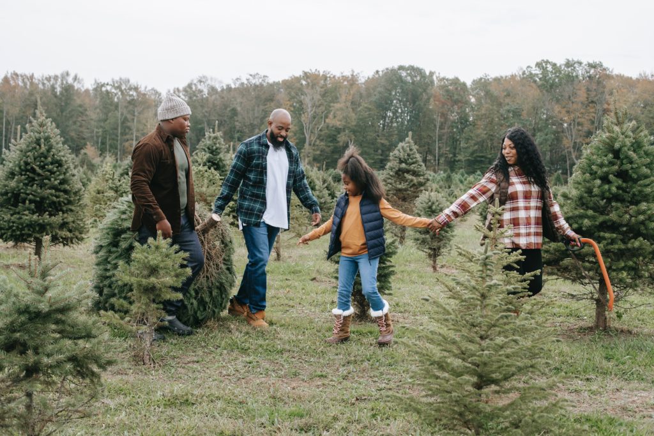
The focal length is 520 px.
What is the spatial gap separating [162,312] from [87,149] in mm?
51548

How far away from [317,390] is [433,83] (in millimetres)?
57985

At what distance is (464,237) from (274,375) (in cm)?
1418

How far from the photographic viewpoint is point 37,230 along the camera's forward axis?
351 inches

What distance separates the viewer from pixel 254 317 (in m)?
5.81

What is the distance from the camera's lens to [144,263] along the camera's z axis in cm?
419

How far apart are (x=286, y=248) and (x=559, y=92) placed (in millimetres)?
45583

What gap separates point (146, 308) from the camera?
4355mm

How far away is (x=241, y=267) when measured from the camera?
10047mm

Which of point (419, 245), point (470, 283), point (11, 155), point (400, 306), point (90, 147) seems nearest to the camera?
point (470, 283)

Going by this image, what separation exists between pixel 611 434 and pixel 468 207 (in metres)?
2.23

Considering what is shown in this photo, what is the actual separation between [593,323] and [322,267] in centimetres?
526

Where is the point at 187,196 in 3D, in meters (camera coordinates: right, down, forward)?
(-1.35, -0.20, 5.05)

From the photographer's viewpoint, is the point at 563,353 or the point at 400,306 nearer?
the point at 563,353

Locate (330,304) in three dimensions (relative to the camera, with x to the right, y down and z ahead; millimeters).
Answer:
(49, 1206, 7332)

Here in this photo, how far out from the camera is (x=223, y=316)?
19.6 ft

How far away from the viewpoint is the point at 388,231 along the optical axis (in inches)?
693

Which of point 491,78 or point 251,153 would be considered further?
point 491,78

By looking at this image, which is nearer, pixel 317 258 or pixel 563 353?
pixel 563 353

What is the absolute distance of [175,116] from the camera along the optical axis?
4918mm

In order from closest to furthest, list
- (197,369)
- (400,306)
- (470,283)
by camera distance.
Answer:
(470,283), (197,369), (400,306)

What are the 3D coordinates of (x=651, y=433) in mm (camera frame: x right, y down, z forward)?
(2121, 1412, 3430)

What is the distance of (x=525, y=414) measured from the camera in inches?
90.9
